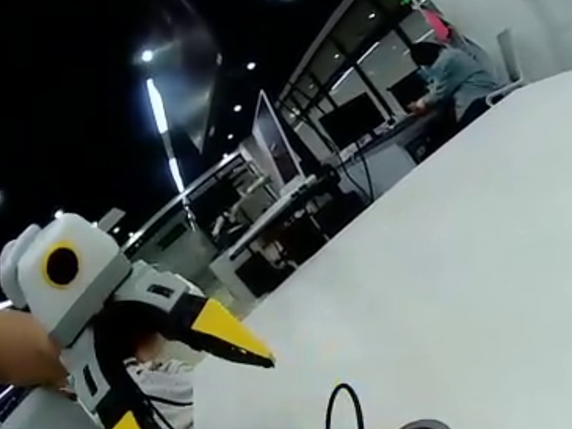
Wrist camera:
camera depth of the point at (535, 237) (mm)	199
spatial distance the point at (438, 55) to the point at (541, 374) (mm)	2237
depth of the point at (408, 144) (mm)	1997
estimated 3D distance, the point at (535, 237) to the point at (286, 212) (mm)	596
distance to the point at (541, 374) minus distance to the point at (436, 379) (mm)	-51
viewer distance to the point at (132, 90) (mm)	2946
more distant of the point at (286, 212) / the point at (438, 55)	point at (438, 55)
